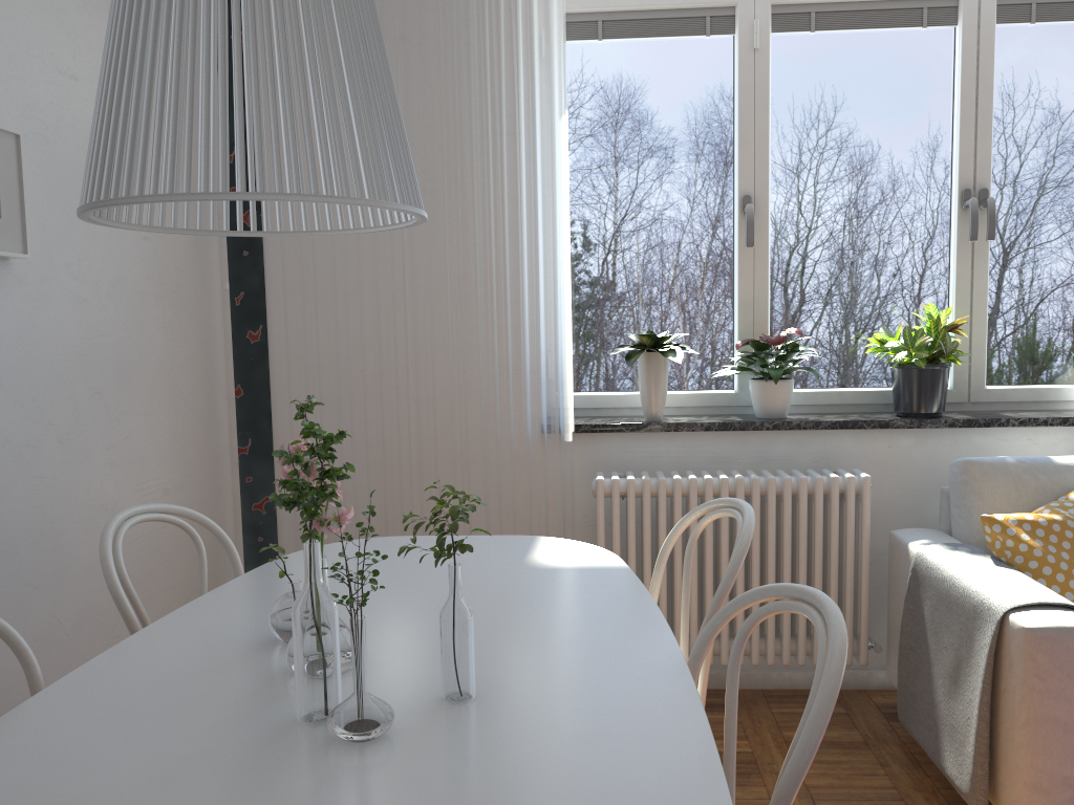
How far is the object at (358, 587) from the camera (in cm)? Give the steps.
Edge pixels: (371, 492), (371, 740)
Actual span ≈ 30.3 cm
Apparent span = 740 - 492 = 248 px
Focal length ≈ 930 px
Depth = focal length · actual span / apparent span = 930 · 30.3 / 248 = 113.6 cm
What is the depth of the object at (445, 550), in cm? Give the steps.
Edge pixels: (468, 493), (448, 699)
Actual span ≈ 28.2 cm
Apparent span = √((468 - 448)² + (699 - 493)²) = 207 px
Depth = focal length · actual span / apparent span = 930 · 28.2 / 207 = 126.7 cm
